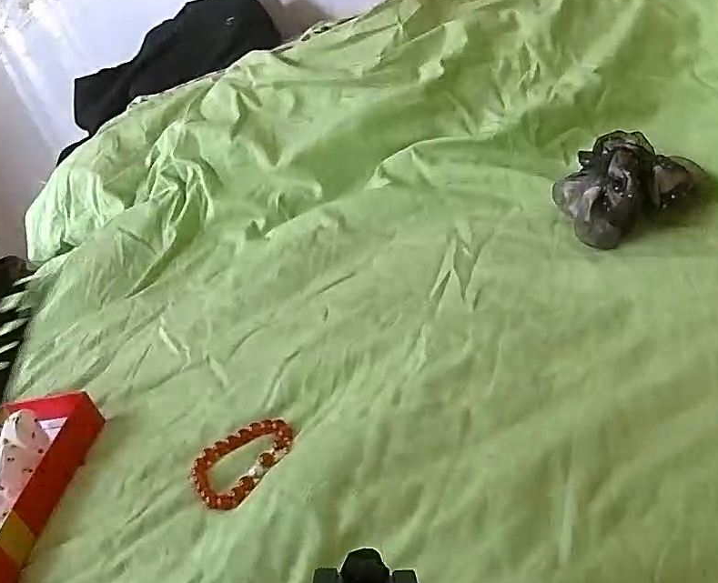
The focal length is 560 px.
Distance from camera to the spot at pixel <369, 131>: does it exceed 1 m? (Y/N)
N
